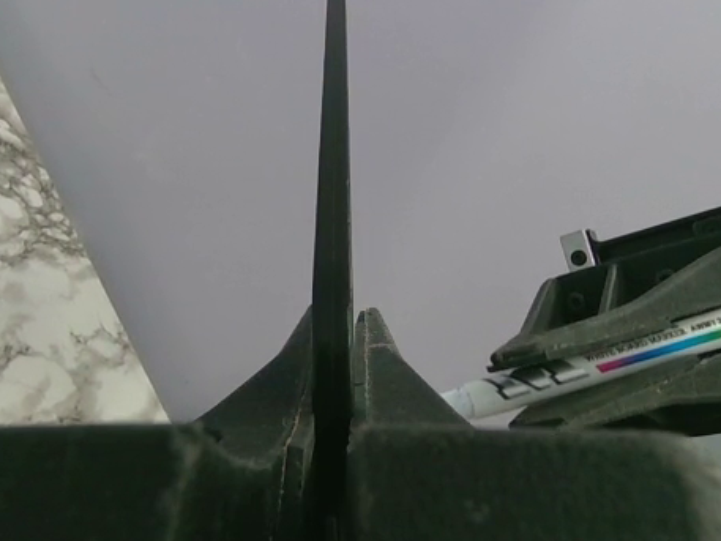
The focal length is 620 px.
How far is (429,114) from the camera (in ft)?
2.168

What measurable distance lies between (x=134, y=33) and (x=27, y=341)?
1.176 ft

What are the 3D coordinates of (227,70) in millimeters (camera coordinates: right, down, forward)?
(-147, -222, 678)

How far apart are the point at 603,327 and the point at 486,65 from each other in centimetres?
54.7

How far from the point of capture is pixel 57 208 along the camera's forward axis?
652mm

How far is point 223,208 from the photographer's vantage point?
698mm

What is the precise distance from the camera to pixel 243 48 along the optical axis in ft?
2.208

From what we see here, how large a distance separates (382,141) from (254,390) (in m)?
0.598

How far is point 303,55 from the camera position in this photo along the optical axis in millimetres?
668

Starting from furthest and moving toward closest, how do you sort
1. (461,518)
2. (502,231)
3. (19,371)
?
(502,231)
(19,371)
(461,518)

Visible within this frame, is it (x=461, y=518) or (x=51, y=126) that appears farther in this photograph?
(x=51, y=126)

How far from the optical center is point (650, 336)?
0.532ft

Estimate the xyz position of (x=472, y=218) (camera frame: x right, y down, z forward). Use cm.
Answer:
(12.3, -5.7, 67.2)

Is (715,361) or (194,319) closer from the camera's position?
(715,361)

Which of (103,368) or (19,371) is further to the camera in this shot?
(103,368)

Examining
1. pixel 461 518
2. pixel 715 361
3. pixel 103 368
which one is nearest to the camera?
pixel 461 518

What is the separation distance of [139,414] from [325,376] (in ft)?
1.988

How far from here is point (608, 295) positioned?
19.4cm

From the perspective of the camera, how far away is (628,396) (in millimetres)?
156

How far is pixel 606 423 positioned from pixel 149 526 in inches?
5.87

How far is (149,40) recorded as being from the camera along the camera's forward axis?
2.231 feet

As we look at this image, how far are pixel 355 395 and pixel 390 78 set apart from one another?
612mm

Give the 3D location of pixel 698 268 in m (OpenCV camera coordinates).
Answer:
(0.094, 0.000, 0.170)
